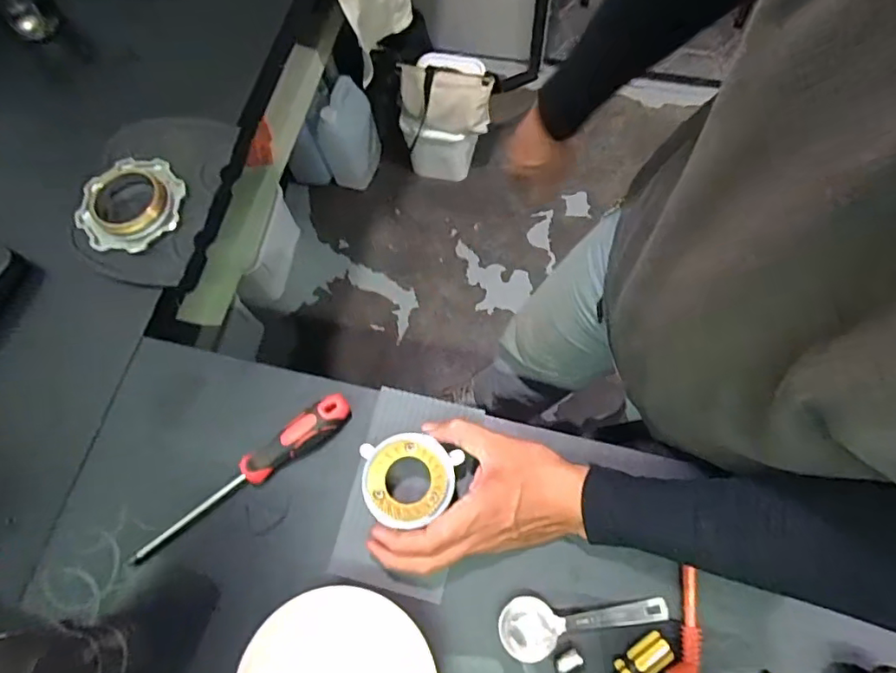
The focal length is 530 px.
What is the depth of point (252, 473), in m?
0.454
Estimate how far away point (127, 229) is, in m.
0.557
